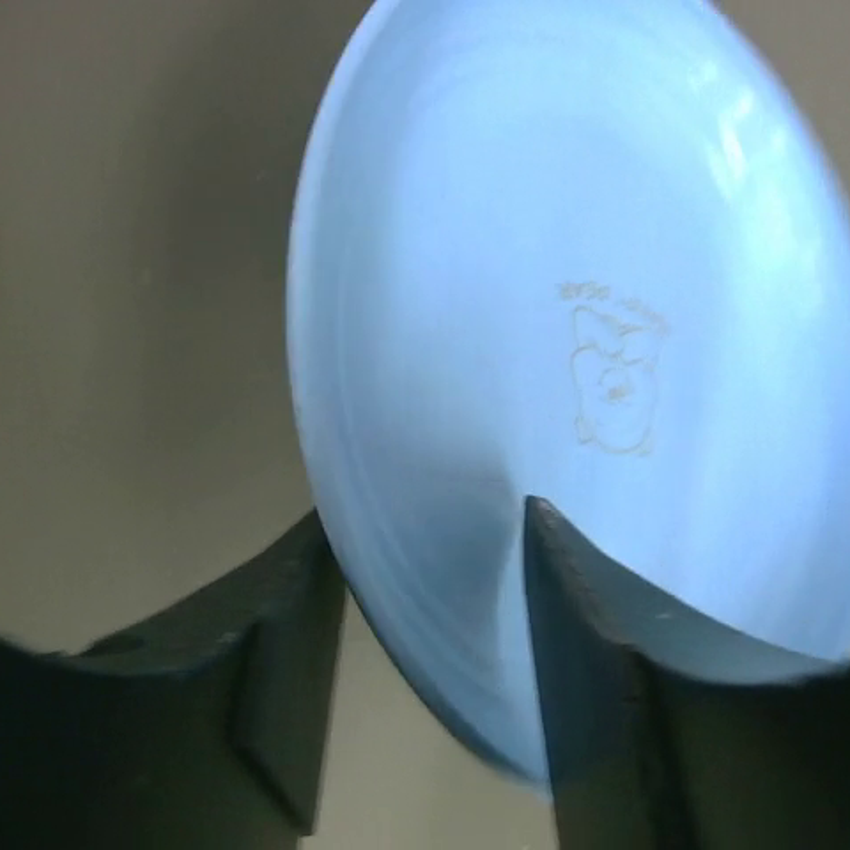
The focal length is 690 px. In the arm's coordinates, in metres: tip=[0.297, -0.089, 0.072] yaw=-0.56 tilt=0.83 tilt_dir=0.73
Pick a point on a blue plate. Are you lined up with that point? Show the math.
Blue plate: at (583, 287)
Going straight down, the gripper lands at: (433, 515)
Gap right in the picture ≈ 0.038 m
Gap up in the picture ≈ 0.050 m
Picture right, in the arm's axes = (cos(yaw), sin(yaw)) = (cos(-0.56), sin(-0.56)) = (0.847, -0.531)
Picture up, in the arm's axes = (-sin(yaw), cos(yaw)) = (0.531, 0.847)
Move = gap right × picture right + gap up × picture up = 0.038 × (0.847, -0.531) + 0.050 × (0.531, 0.847) = (0.059, 0.022) m
Goal = tip + move = (0.297, -0.089) + (0.059, 0.022) = (0.356, -0.067) m
Length of the move = √(0.059² + 0.022²) = 0.063 m
Lined up (within 0.02 m)? 0.063 ≥ 0.02, so no
